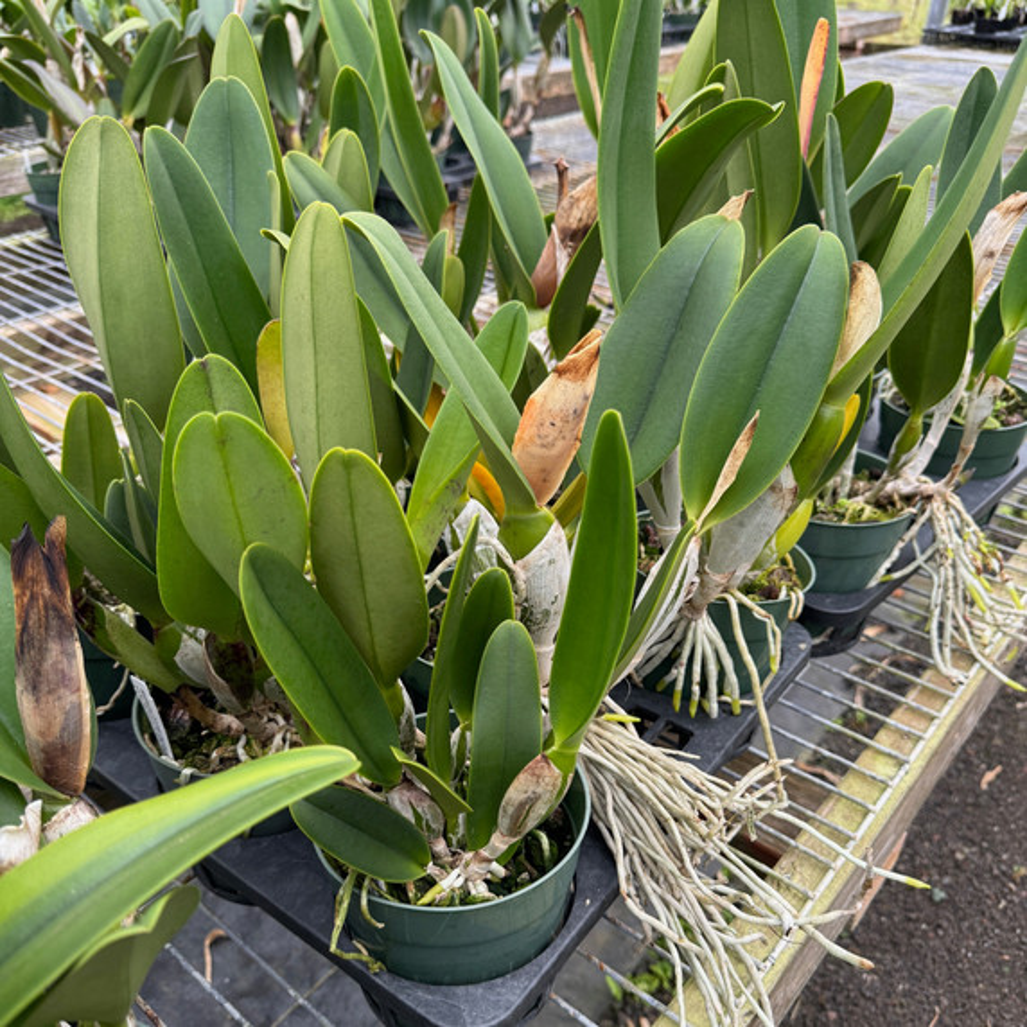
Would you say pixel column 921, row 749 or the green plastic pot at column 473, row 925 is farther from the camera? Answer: Pixel column 921, row 749 is the farther one.
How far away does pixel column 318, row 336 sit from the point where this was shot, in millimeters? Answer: It's about 675 millimeters away.
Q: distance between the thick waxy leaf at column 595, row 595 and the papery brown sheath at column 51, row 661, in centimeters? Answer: My estimate is 23.1 centimeters.
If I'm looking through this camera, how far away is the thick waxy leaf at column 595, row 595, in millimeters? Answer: Around 649 millimeters.
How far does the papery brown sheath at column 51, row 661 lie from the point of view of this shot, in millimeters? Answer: Estimated at 625 millimeters.
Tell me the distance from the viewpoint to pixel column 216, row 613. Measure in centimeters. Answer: Roughly 73.4 centimeters from the viewpoint.
